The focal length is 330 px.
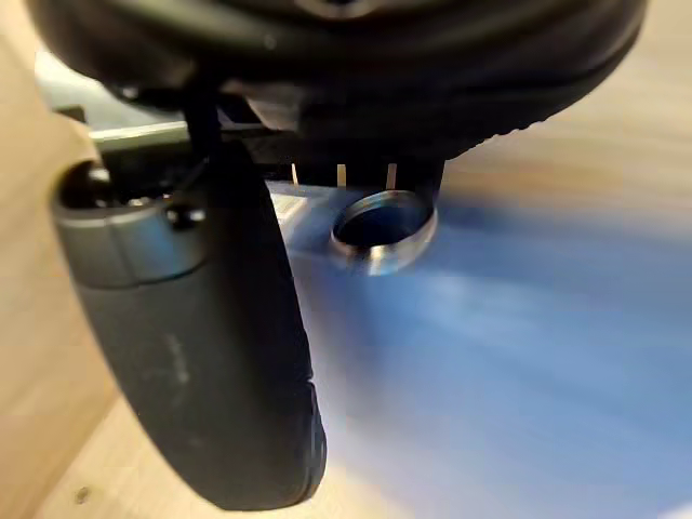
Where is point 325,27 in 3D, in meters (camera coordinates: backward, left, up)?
(-0.041, 0.003, 0.029)

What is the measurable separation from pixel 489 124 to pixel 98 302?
75 mm

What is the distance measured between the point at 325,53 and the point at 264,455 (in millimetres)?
76

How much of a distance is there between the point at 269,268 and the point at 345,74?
1.40 inches

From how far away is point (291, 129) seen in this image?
6.0cm

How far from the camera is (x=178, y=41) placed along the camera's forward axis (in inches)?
1.60

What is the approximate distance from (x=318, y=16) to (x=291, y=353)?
5.9 centimetres

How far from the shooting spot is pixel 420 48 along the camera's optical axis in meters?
0.044

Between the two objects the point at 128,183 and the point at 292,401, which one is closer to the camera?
the point at 128,183

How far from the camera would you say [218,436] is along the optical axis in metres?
0.065

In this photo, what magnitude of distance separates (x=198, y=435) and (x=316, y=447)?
0.100 feet

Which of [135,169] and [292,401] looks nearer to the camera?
[135,169]

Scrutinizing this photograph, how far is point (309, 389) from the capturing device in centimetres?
8.1

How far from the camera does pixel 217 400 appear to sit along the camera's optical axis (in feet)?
0.198

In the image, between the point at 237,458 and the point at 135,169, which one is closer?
the point at 135,169

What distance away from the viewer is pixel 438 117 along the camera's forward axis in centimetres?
6.0

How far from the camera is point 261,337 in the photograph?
6.1 cm

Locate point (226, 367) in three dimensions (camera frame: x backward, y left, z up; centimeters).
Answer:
(-5.7, 2.2, -1.8)

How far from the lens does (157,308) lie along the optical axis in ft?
0.165

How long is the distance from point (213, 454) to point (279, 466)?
0.015 m

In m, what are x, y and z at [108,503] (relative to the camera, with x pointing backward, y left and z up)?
(-0.249, 0.187, -0.186)
